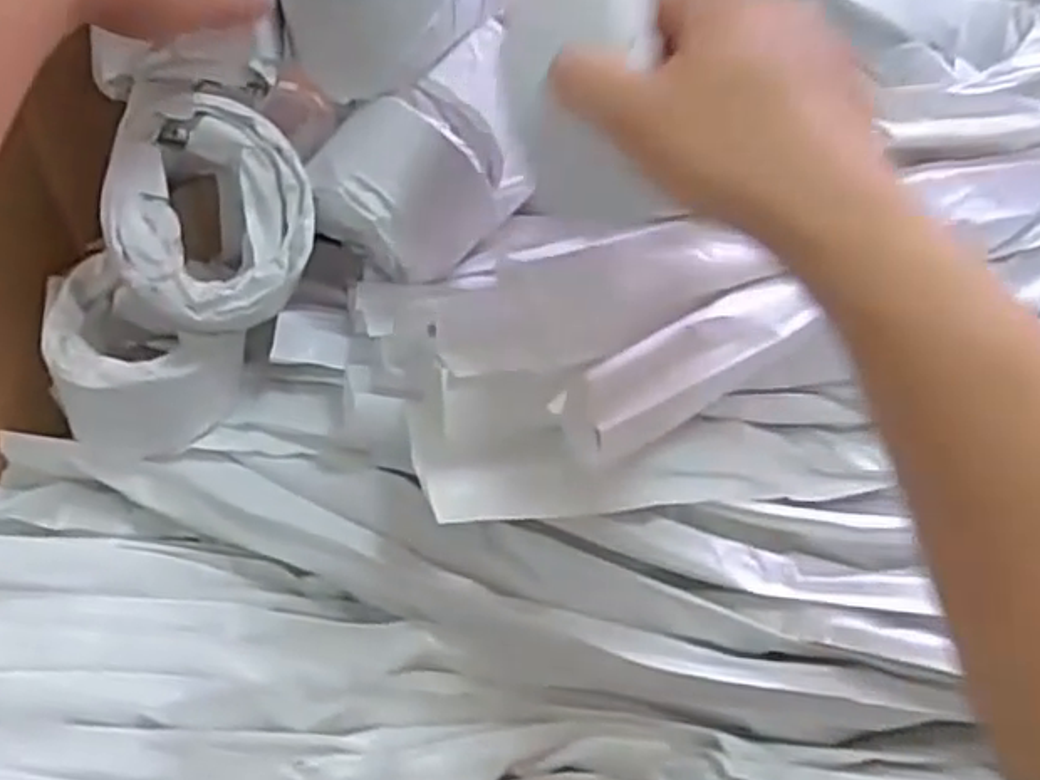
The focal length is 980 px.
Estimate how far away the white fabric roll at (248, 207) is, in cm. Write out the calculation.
Edge pixels: (203, 91), (203, 333)
True size: about 10.8 cm
Apparent size = 333 - 91 = 242 px
Depth = focal length * true size / apparent size = 980 * 10.8 / 242 = 43.7 cm
